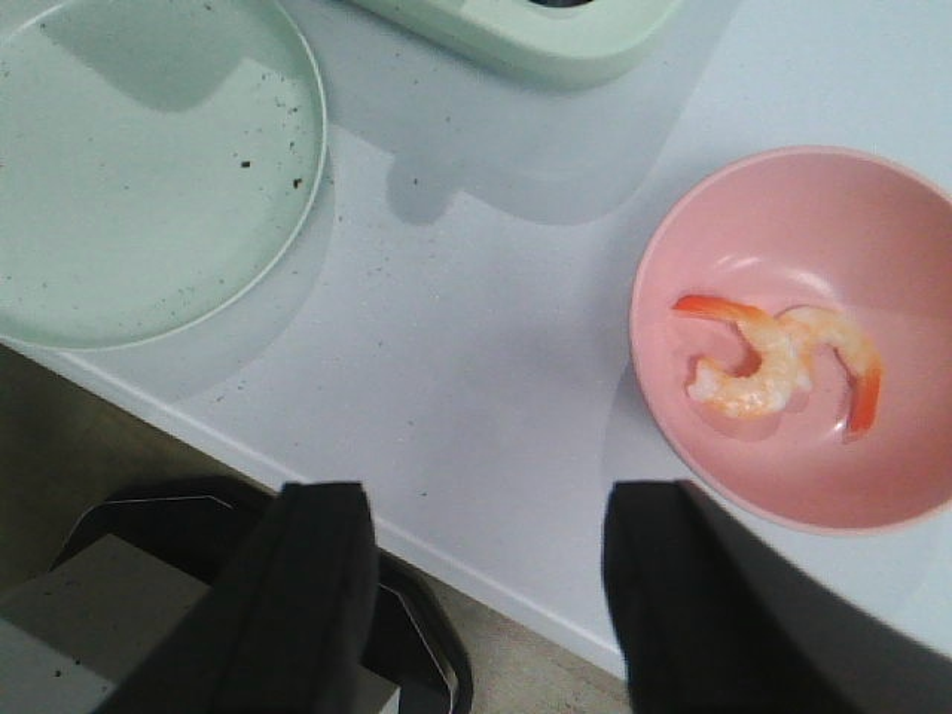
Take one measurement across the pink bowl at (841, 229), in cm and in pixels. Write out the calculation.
Actual span: about 13.3 cm
Edges: (791, 148), (791, 524)
Span in the image = 524 - 148 = 376 px
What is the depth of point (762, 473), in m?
0.28
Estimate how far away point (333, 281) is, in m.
0.32
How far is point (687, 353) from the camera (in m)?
0.30
